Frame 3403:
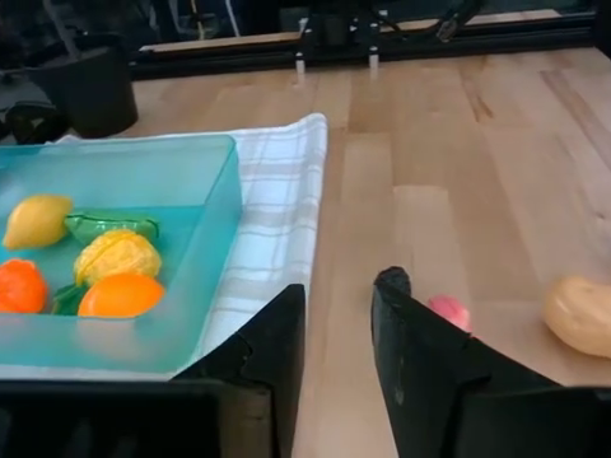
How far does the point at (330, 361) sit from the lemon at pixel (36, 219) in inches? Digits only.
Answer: 10.6
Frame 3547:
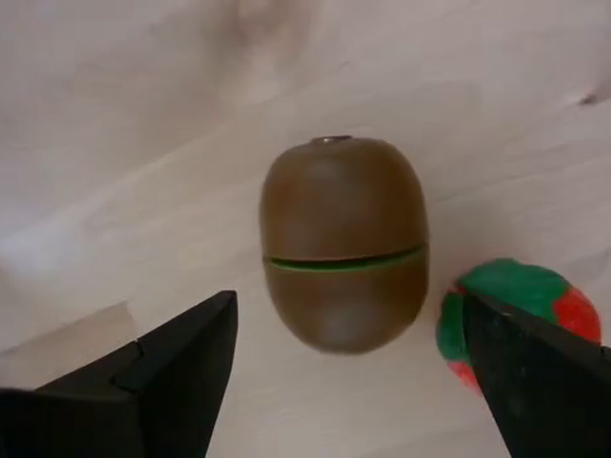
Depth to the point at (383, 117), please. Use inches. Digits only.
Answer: 4.9
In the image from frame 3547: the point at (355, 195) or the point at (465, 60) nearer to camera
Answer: point at (355, 195)
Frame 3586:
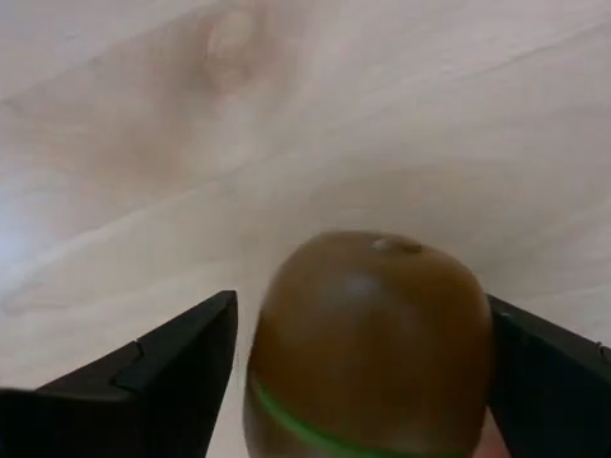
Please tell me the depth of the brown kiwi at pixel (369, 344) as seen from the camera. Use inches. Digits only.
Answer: 3.0
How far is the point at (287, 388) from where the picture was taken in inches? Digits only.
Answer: 3.2
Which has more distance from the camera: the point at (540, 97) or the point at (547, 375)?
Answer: point at (540, 97)
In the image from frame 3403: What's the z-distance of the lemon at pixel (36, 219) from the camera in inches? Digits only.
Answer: 13.3
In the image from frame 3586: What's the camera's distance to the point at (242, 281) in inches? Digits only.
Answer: 3.9
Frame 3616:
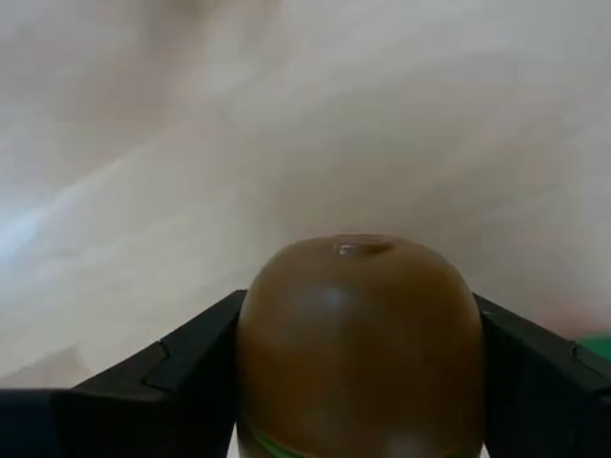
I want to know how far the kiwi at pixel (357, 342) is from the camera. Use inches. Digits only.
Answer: 2.6
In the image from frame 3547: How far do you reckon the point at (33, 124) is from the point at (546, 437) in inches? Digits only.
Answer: 6.6
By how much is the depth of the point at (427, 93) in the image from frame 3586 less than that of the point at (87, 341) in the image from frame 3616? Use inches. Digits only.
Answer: 0.8
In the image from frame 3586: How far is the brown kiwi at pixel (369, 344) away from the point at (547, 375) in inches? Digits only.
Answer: 1.1
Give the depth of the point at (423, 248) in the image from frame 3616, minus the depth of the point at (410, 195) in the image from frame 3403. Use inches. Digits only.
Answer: -11.2
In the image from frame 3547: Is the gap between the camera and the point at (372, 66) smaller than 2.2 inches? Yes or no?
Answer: No
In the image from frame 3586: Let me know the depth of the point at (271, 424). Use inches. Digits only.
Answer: 3.2
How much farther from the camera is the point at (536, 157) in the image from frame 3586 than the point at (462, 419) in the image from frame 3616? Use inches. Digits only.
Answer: 0.9
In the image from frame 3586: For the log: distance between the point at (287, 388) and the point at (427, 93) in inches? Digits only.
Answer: 2.7
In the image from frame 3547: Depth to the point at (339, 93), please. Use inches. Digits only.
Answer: 4.9
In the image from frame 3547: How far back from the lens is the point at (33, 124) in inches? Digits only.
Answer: 5.5
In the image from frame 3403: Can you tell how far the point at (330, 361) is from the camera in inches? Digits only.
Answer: 9.9
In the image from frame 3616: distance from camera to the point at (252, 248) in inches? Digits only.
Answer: 3.8
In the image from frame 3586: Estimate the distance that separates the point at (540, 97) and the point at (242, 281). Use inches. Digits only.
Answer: 3.2
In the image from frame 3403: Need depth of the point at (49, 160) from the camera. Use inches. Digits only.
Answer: 14.8
